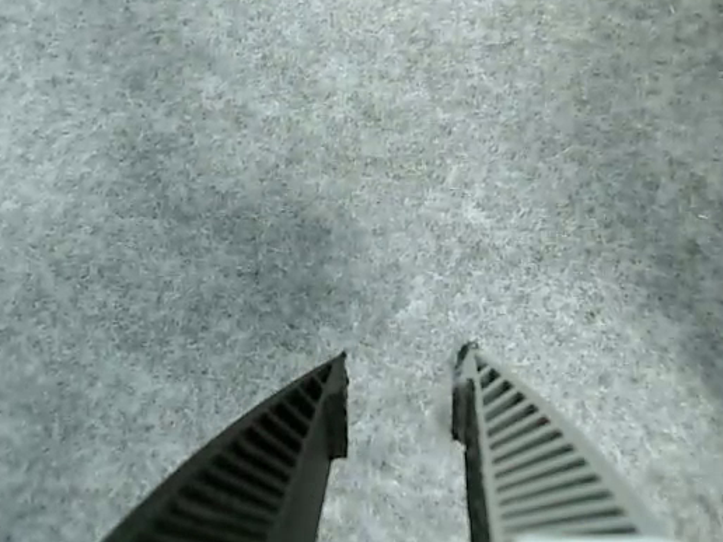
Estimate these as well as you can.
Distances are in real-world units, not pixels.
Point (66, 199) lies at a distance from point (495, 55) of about 139 millimetres.
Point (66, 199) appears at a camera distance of 196 millimetres.
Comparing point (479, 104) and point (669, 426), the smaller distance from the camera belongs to point (669, 426).
